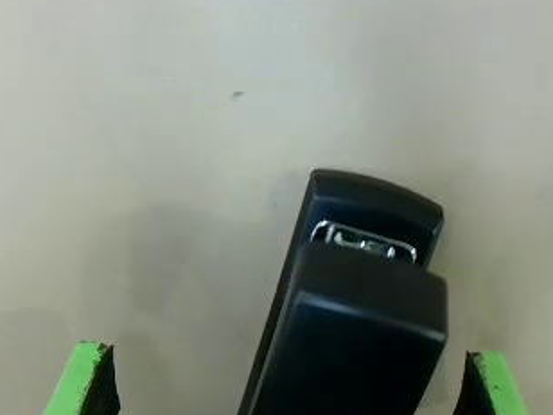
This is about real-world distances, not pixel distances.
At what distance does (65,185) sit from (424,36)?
0.09 metres

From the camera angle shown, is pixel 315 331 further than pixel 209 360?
No

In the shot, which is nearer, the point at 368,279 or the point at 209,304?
the point at 368,279

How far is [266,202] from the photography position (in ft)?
0.50

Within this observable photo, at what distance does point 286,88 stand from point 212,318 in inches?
2.34

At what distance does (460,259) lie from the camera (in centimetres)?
14.7

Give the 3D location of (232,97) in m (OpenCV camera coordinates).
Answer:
(-0.010, -0.025, 0.146)

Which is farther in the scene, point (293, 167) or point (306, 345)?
point (293, 167)

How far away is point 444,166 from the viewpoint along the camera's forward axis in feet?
0.47

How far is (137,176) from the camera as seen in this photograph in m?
0.15

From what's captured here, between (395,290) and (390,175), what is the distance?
0.03 metres

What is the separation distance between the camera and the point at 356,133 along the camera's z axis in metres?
0.14

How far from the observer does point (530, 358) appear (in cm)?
14.9

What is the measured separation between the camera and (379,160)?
5.69 inches

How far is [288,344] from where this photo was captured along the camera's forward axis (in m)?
0.12

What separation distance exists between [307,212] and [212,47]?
43 mm

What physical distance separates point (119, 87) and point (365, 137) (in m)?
0.06

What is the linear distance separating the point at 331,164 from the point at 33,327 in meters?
0.09

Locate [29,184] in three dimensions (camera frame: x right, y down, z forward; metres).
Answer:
(-0.064, -0.006, 0.161)

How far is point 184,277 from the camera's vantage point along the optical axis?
160 mm

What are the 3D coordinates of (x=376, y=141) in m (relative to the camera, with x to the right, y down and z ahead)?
(0.022, -0.015, 0.144)
